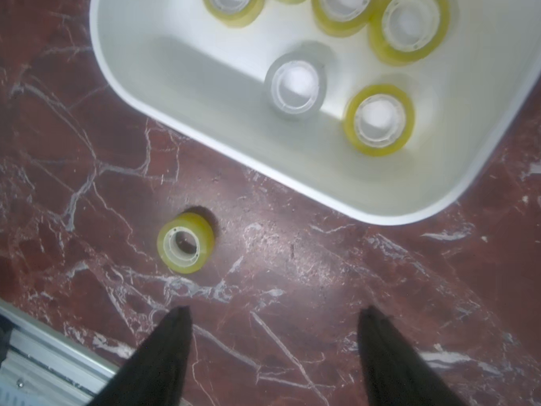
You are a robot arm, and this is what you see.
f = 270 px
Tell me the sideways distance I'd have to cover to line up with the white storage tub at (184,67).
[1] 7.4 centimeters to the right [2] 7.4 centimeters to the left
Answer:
2
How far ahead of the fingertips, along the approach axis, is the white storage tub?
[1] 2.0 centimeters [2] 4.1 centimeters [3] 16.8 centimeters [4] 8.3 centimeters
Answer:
3
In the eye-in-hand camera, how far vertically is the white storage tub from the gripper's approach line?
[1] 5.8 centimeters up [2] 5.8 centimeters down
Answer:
1
